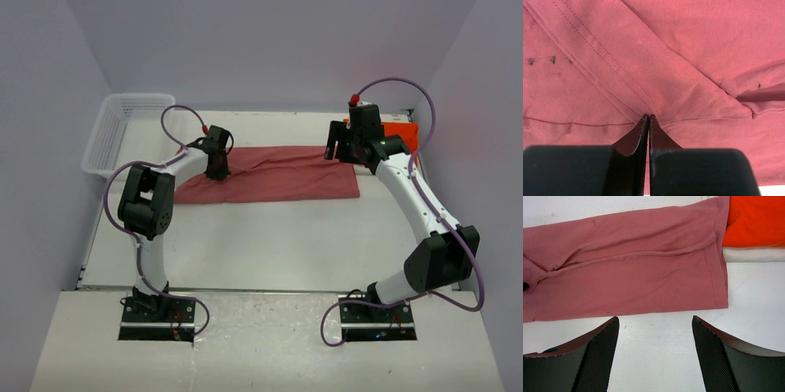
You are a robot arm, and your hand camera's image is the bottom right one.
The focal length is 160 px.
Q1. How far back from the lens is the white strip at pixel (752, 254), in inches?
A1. 12 inches.

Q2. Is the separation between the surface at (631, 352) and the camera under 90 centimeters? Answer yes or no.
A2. Yes.

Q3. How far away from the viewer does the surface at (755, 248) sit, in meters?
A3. 0.29 meters.

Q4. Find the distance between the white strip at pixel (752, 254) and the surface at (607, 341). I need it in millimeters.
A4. 298 millimeters.

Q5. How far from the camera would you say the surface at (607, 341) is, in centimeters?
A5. 11 centimeters.

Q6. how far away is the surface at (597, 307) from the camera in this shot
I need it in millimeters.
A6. 379 millimeters.

